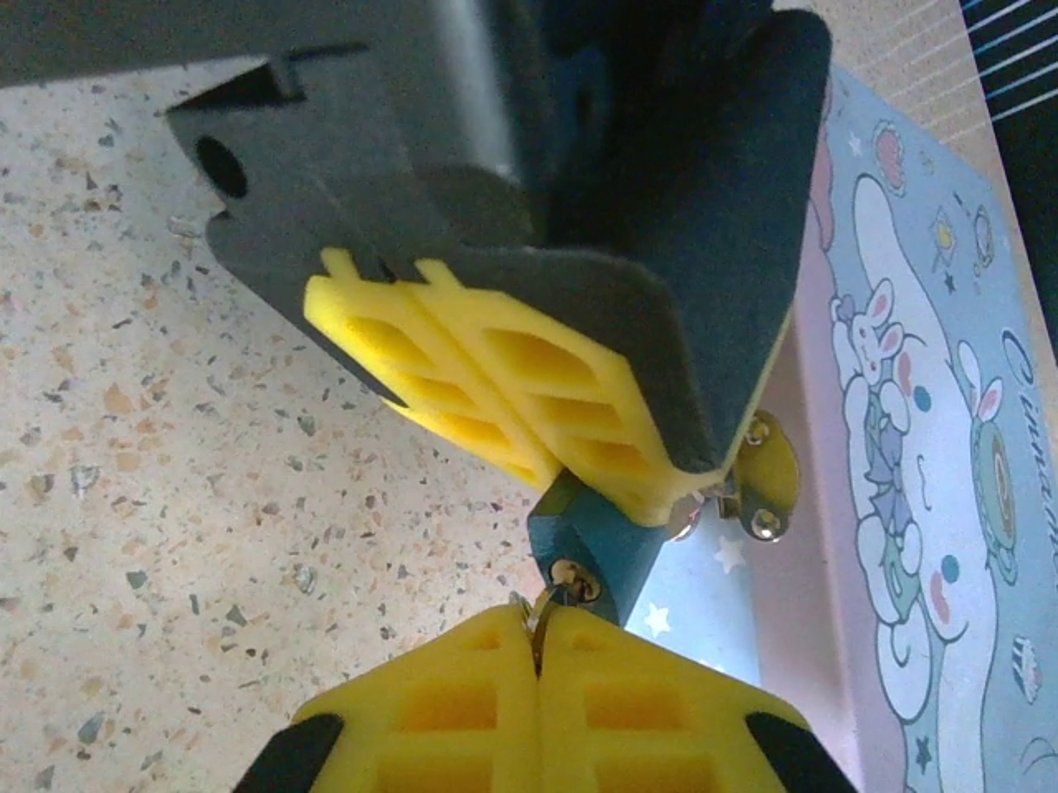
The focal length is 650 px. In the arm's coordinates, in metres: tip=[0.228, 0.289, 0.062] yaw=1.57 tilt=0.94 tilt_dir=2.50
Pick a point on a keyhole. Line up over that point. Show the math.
Keyhole: at (572, 579)
Spot straight below the gripper: (380, 621)
Error right in the image ≈ 0.003 m
Error up in the image ≈ 0.009 m
Image right, in the arm's axes = (cos(yaw), sin(yaw)) = (cos(1.57), sin(1.57)) = (0.001, 1.000)
Image up, in the arm's axes = (-sin(yaw), cos(yaw)) = (-1.000, 0.001)
Move = error right * image right + error up * image up = 0.003 * (0.001, 1.000) + 0.009 * (-1.000, 0.001) = (-0.009, 0.003) m
Target = tip + move = (0.228, 0.289) + (-0.009, 0.003) = (0.219, 0.292) m
Distance to move = sqrt((-0.009)^2 + 0.003^2) = 0.009 m
Already lined up (within 0.02 m)? 0.009 < 0.02, so yes
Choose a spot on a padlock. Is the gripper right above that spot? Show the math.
Padlock: at (597, 531)
Spot straight below the gripper: (380, 621)
Error right in the image ≈ 0.003 m
Error up in the image ≈ 0.015 m
Image right, in the arm's axes = (cos(yaw), sin(yaw)) = (cos(1.57), sin(1.57)) = (0.001, 1.000)
Image up, in the arm's axes = (-sin(yaw), cos(yaw)) = (-1.000, 0.001)
Move = error right * image right + error up * image up = 0.003 * (0.001, 1.000) + 0.015 * (-1.000, 0.001) = (-0.015, 0.003) m
Target = tip + move = (0.228, 0.289) + (-0.015, 0.003) = (0.213, 0.292) m
Distance to move = sqrt((-0.015)^2 + 0.003^2) = 0.015 m
Lined up (within 0.02 m)? 0.015 < 0.02, so yes
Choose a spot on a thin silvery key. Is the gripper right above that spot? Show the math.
Thin silvery key: at (541, 610)
Spot straight below the gripper: (380, 621)
Error right in the image ≈ -0.004 m
Error up in the image ≈ 0.005 m
Image right, in the arm's axes = (cos(yaw), sin(yaw)) = (cos(1.57), sin(1.57)) = (0.001, 1.000)
Image up, in the arm's axes = (-sin(yaw), cos(yaw)) = (-1.000, 0.001)
Move = error right * image right + error up * image up = -0.004 * (0.001, 1.000) + 0.005 * (-1.000, 0.001) = (-0.005, -0.004) m
Target = tip + move = (0.228, 0.289) + (-0.005, -0.004) = (0.223, 0.285) m
Distance to move = sqrt((-0.005)^2 + (-0.004)^2) = 0.006 m
Lined up (within 0.02 m)? 0.006 < 0.02, so yes
